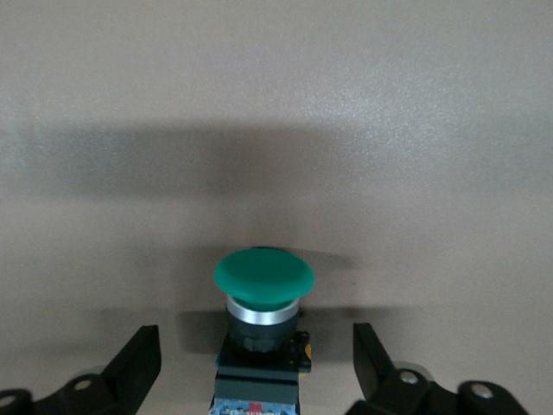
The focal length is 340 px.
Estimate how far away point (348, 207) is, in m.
0.141
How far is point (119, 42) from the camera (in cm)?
13.1
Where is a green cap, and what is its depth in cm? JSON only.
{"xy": [265, 278], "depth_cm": 12.5}
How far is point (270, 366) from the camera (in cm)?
12.8
